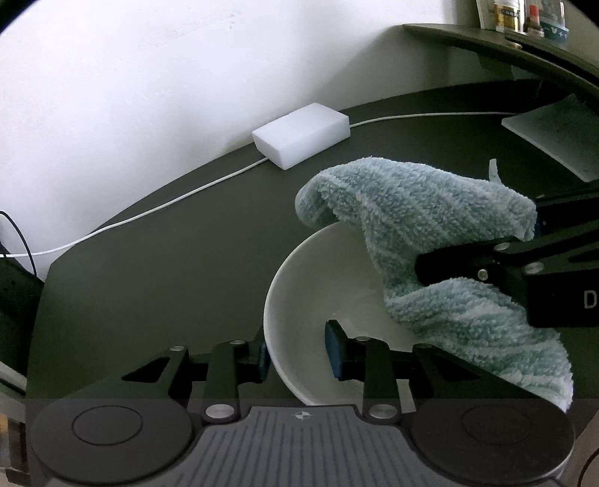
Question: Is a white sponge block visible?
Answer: Yes

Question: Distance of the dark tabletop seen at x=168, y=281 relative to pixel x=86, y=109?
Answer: 30.4 centimeters

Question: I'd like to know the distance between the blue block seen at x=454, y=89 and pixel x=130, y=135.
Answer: I'd need a view that shows the blue block, and this one doesn't.

